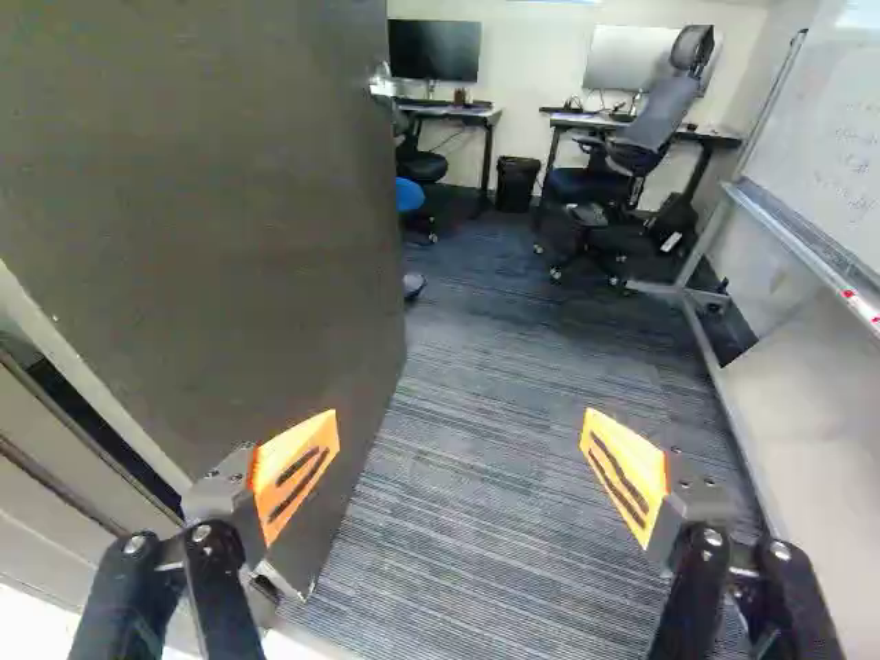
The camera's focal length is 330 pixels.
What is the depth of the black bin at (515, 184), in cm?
287.8
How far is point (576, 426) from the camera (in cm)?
123.9
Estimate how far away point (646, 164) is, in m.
1.62
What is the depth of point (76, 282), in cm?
26.5
